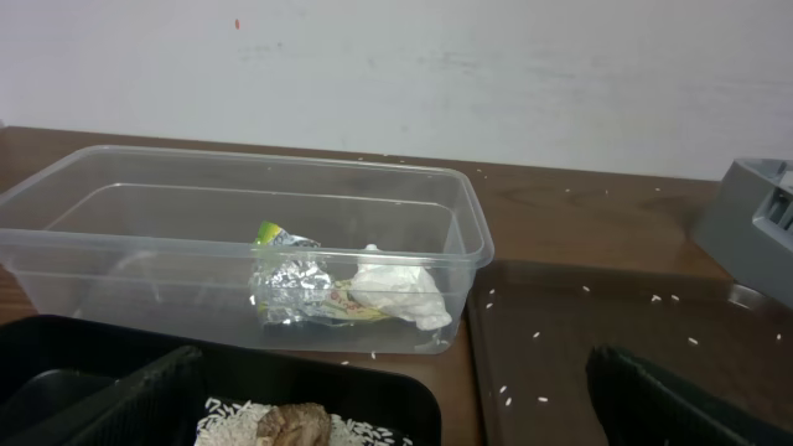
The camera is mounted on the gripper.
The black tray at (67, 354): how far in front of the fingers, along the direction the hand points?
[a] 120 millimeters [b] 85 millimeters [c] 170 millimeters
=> a
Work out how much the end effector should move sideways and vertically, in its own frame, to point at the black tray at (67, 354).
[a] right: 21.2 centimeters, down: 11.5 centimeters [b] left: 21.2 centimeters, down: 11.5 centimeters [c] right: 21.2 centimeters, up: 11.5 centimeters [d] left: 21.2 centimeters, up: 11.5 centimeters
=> b
